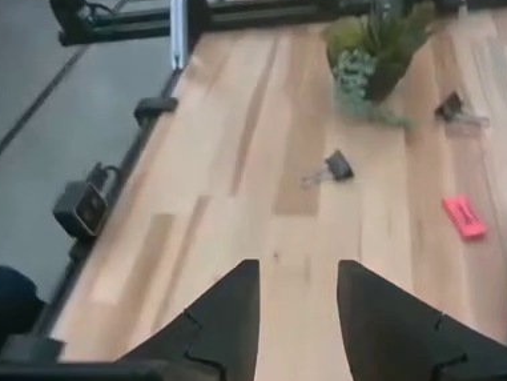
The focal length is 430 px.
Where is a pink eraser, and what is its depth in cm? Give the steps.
Position in the image: (471, 227)
Edges: (452, 198), (477, 236)
Apparent size = sqrt((477 - 452)^2 + (236 - 198)^2) = 45 px
Actual size: about 4.4 cm
Depth = focal length * actual size / apparent size = 430 * 4.4 / 45 = 42.0 cm
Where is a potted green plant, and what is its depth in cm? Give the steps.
Position in the image: (373, 43)
Edges: (356, 114), (382, 9)
Apparent size = sqrt((382 - 356)^2 + (114 - 9)^2) = 108 px
Actual size: about 12.0 cm
Depth = focal length * actual size / apparent size = 430 * 12.0 / 108 = 47.8 cm
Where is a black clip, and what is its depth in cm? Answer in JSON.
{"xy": [338, 172], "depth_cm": 46.0}
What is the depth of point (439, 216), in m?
0.408
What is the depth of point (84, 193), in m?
0.446
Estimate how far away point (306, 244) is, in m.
0.415
